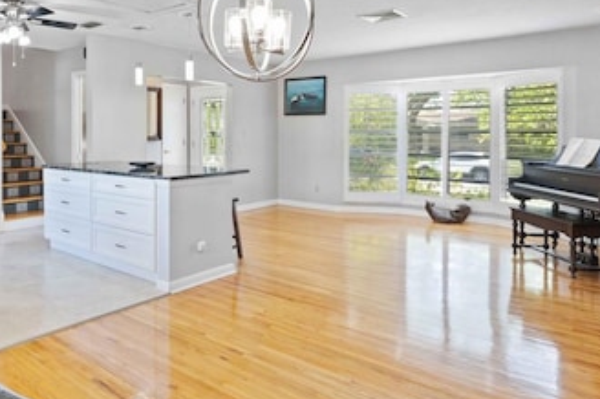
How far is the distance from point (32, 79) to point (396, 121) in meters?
5.68

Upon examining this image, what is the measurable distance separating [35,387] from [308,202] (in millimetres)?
6379

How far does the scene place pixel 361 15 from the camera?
5.21 m

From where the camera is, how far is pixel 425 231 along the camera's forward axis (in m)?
6.88

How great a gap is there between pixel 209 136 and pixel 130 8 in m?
3.66

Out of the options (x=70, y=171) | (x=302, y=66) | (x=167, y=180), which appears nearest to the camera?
(x=167, y=180)

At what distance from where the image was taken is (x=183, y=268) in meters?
4.21

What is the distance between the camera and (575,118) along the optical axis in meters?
6.63

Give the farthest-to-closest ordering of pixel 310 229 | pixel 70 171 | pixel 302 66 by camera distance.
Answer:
pixel 302 66 → pixel 310 229 → pixel 70 171

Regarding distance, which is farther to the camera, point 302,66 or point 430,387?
point 302,66

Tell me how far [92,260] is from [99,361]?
205 centimetres

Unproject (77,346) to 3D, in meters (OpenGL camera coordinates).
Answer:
(-1.33, -0.87, -3.01)

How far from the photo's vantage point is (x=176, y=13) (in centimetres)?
483

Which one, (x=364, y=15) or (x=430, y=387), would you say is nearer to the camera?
(x=430, y=387)

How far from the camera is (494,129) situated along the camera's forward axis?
285 inches

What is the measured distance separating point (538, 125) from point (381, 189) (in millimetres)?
2253

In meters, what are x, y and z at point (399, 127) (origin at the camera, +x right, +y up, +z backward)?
(1.41, 1.11, -7.94)

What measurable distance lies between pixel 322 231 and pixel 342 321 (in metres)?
3.07

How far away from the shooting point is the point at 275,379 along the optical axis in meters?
2.84

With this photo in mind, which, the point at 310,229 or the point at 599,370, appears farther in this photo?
the point at 310,229

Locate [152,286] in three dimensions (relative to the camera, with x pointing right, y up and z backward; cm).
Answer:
(-121, -70, -415)

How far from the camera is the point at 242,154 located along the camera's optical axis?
8174 millimetres

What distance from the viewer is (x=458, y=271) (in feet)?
16.7
